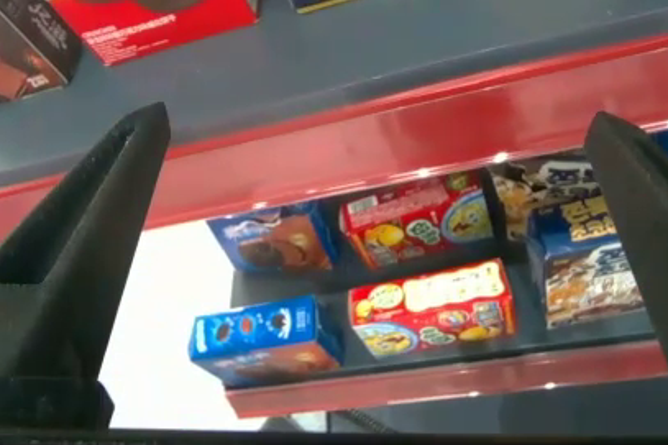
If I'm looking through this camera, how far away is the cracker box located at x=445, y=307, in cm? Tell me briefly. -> Along the camera's viewing axis, the cracker box located at x=445, y=307 is 48.0 centimeters out.
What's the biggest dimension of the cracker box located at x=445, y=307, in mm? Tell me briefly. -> Measured end to end, the cracker box located at x=445, y=307 is approximately 144 millimeters.
